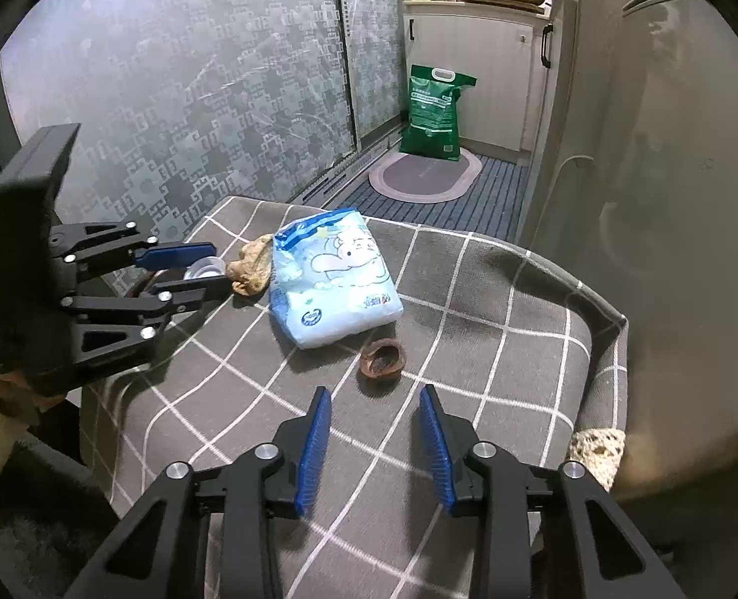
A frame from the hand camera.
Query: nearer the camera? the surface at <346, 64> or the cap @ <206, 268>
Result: cap @ <206, 268>
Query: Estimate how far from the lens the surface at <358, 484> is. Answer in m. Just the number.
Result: 0.105
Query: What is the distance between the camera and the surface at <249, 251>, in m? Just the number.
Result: 0.182
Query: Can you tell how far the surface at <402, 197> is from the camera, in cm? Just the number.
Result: 103.1
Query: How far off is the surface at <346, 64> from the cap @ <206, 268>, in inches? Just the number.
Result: 37.1
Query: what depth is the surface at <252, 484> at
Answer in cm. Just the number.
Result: 6.1
